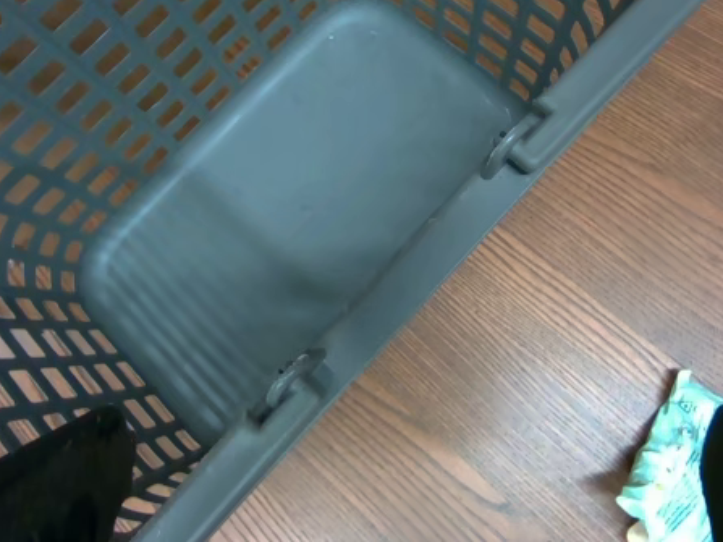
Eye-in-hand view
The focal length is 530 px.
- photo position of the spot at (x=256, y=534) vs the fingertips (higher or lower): Lower.
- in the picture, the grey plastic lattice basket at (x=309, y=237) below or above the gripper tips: Above.
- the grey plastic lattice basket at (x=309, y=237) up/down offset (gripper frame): Down: 106 mm.
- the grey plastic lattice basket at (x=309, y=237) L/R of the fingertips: Left.
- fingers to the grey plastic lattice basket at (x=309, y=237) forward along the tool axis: 322 mm.
